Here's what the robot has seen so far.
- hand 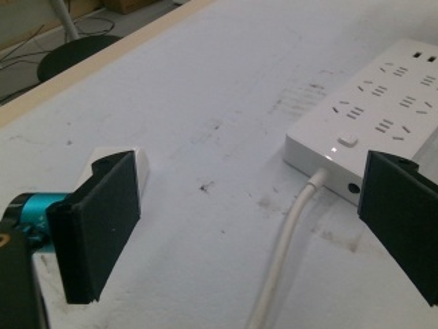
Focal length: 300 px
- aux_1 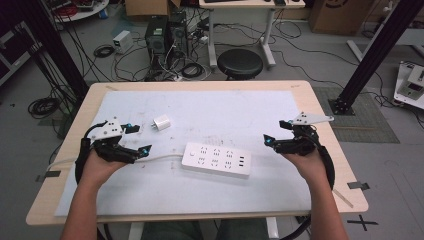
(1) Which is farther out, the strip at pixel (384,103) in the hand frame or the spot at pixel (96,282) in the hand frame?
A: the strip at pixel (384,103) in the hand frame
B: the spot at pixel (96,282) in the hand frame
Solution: A
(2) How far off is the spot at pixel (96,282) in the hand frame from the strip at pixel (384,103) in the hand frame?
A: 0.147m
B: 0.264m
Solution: B
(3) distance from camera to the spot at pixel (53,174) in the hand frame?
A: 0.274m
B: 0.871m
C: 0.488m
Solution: A
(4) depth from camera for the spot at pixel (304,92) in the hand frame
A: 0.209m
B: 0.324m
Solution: B
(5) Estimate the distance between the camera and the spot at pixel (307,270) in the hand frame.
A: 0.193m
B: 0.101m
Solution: A
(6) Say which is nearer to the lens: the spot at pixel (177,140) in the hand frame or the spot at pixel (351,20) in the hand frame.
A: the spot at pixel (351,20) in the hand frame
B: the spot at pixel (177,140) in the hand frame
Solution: B
